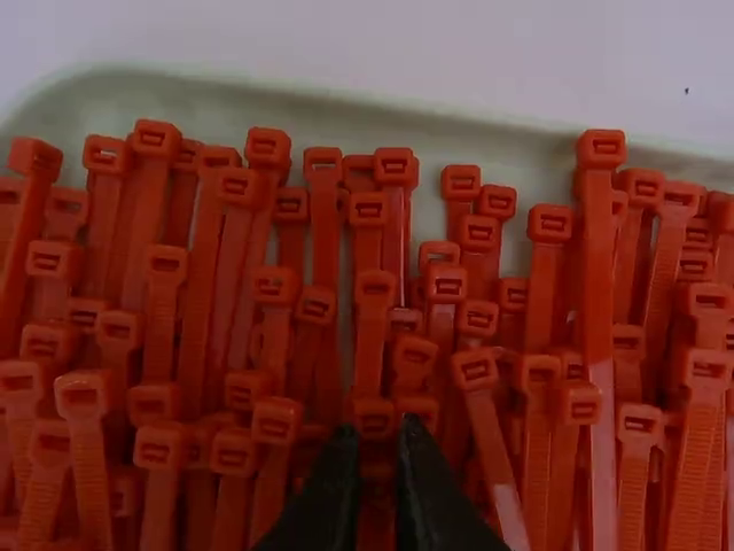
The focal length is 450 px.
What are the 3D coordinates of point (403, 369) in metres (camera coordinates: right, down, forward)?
(0.006, 0.019, 0.097)

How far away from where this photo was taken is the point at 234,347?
0.324ft

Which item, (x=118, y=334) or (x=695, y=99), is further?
(x=695, y=99)

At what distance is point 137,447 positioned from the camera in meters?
0.09

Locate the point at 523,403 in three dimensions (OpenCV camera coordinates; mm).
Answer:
(31, 26, 96)

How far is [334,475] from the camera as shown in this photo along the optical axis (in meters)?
0.07

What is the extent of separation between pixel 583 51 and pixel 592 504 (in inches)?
4.53

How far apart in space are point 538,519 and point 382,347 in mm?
48

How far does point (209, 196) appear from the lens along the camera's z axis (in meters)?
0.10

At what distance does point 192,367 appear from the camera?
0.320ft

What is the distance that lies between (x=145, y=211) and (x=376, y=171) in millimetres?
54

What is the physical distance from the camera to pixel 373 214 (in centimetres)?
10.4

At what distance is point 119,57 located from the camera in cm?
11.4

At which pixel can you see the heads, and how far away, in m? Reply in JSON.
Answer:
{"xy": [374, 292], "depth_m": 0.101}

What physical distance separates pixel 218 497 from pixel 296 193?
0.07 m

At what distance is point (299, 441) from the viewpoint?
0.312 feet

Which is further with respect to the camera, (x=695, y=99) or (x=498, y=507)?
(x=695, y=99)
